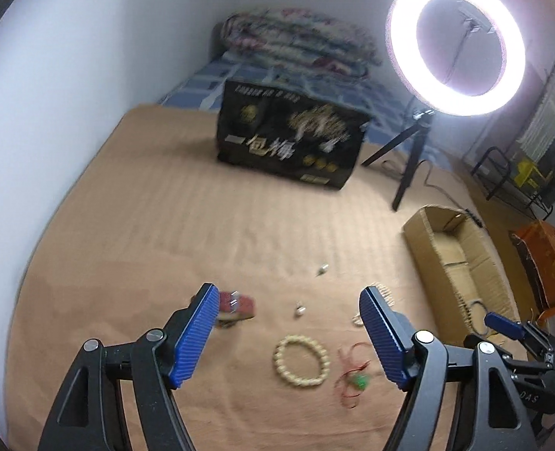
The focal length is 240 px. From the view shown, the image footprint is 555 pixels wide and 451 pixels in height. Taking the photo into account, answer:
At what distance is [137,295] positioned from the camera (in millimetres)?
230

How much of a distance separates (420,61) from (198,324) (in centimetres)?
42.8

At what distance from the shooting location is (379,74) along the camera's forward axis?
4.125 feet

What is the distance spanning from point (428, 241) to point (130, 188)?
46.4 centimetres

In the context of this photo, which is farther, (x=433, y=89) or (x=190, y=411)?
(x=433, y=89)

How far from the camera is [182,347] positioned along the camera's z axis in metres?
0.070

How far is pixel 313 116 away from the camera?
0.332m

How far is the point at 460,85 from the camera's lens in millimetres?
256

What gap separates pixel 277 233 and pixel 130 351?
273mm

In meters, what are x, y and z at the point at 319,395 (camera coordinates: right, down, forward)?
(0.044, 0.183, 0.204)

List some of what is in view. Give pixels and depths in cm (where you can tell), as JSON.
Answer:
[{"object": "red bangle", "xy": [237, 306]}, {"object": "tripod", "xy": [411, 165], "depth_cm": 38.3}, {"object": "black gift bag", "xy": [290, 138], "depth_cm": 36.1}, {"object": "cream bead bracelet", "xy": [301, 362]}, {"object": "red-string green pendant", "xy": [358, 380]}]

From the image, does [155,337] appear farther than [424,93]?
No

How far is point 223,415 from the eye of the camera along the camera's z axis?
0.573ft

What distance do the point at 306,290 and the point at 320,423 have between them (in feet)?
0.537

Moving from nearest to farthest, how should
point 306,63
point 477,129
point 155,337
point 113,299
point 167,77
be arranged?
point 155,337
point 113,299
point 167,77
point 306,63
point 477,129

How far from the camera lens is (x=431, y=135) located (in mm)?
1589

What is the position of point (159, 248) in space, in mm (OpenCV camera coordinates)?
(-149, 29, 273)

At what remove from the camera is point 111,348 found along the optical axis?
6.5 cm
